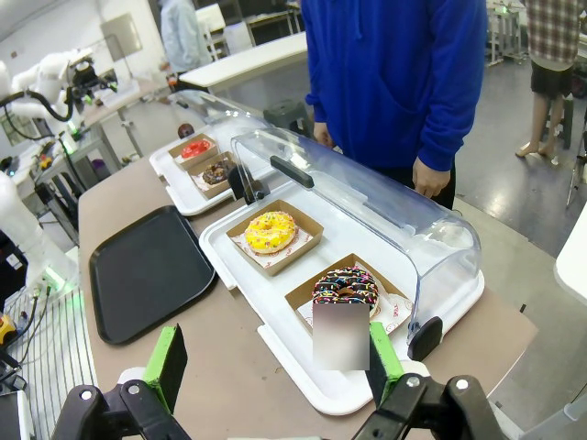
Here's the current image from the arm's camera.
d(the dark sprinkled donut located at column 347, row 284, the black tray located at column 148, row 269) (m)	0.421
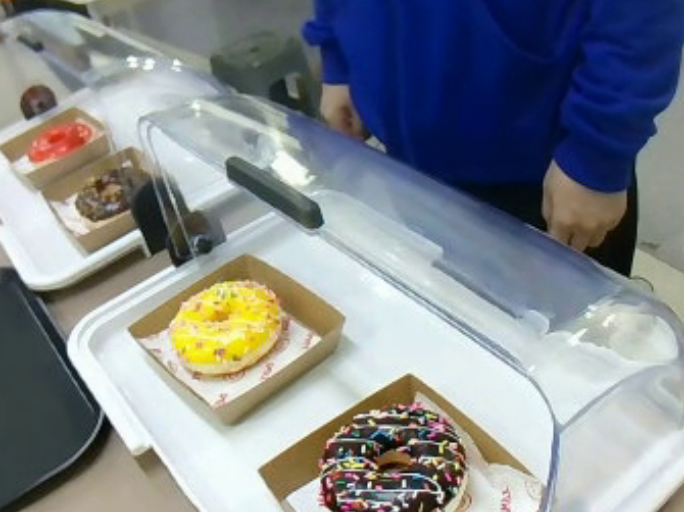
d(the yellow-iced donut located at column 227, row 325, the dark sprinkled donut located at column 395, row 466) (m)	0.197
